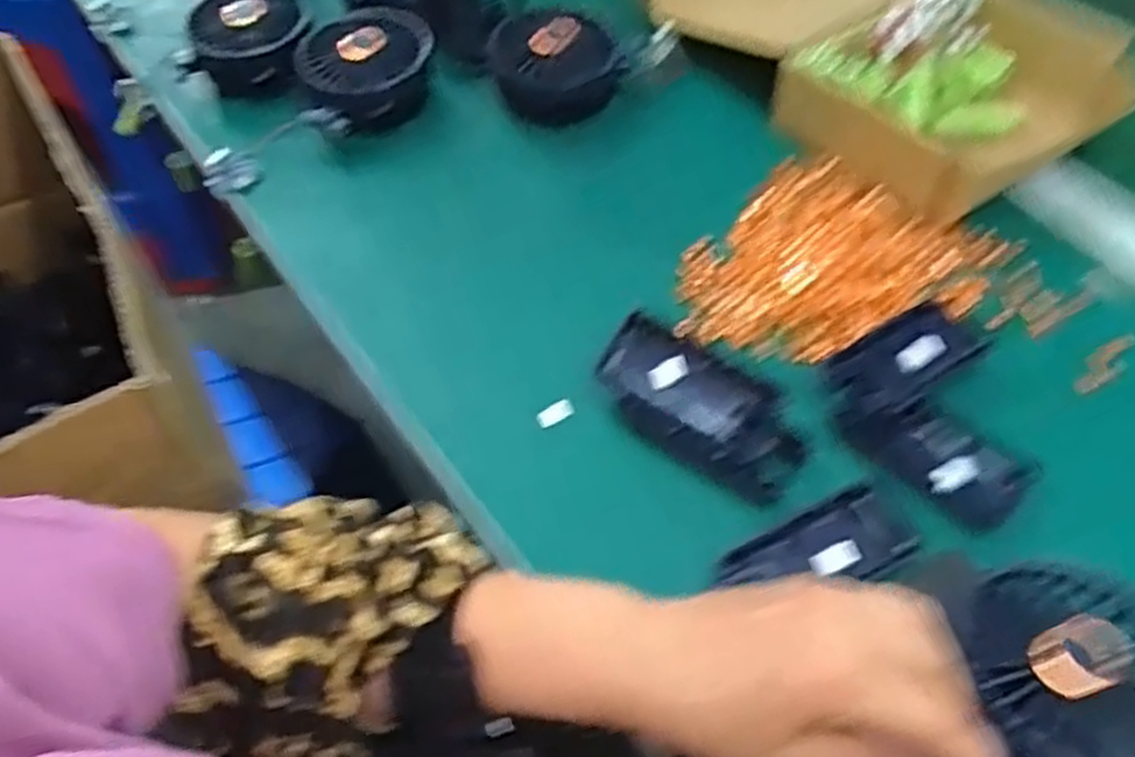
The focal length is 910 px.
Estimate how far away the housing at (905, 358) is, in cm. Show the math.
Edges: (835, 412), (975, 324)
Physical size ≈ 8.7 cm
Size in the image = √((975 - 835)² + (412 - 324)²) = 165 px
Depth = focal length · physical size / size in the image = 910 · 8.7 / 165 = 48.0 cm
